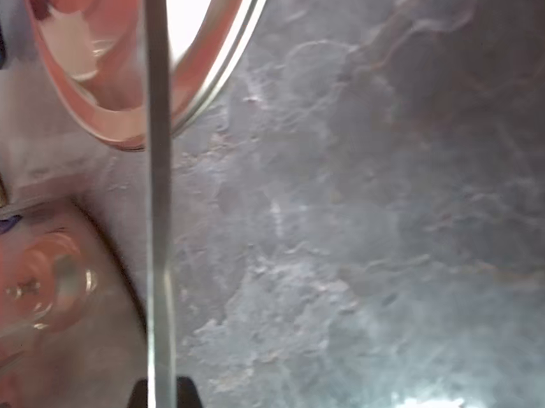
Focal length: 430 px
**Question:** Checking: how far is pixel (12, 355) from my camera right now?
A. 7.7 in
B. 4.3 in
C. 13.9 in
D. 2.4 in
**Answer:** A

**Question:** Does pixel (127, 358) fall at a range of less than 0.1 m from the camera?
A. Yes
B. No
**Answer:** B

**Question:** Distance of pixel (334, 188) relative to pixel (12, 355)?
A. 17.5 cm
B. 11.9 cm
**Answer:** A

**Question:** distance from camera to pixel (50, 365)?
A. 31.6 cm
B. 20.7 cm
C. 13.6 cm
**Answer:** B

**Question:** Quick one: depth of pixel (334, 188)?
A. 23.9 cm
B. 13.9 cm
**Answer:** B

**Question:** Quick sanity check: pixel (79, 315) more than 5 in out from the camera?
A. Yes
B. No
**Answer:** A

